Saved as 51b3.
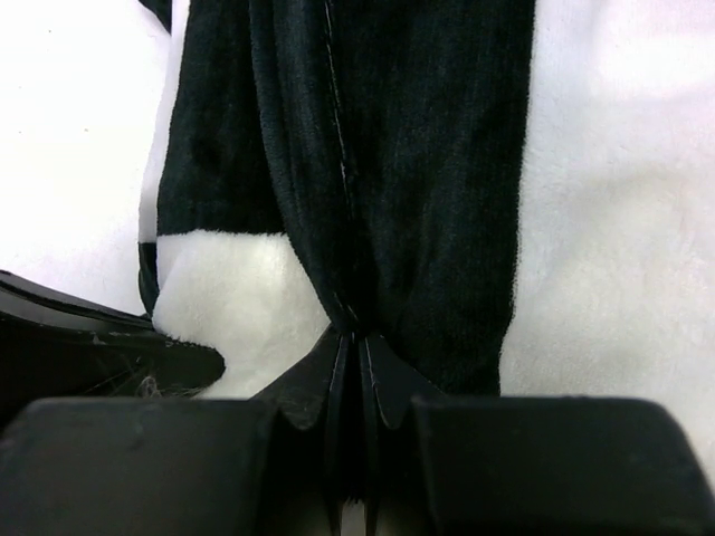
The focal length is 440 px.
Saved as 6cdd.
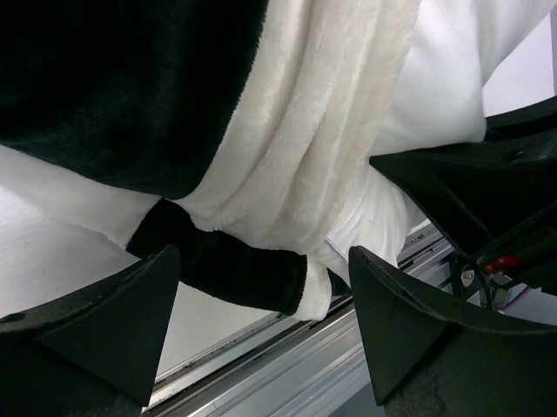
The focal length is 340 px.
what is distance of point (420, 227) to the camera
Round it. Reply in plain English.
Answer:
The camera sees point (420, 227) at a depth of 0.41 meters.
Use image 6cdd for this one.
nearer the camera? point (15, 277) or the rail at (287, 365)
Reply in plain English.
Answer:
When point (15, 277) and the rail at (287, 365) are compared by distance to the camera, the closer is point (15, 277).
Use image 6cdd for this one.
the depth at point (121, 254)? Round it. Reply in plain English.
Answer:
Point (121, 254) has a depth from the camera of 0.23 meters.
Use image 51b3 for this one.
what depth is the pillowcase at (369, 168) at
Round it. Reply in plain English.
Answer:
The camera's distance to the pillowcase at (369, 168) comes out to 0.17 meters.
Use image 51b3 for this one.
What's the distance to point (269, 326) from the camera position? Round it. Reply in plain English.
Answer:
Seen from the camera, point (269, 326) lies at a depth of 0.16 meters.
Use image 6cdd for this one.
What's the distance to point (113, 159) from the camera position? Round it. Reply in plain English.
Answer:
The depth of point (113, 159) is 0.13 meters.
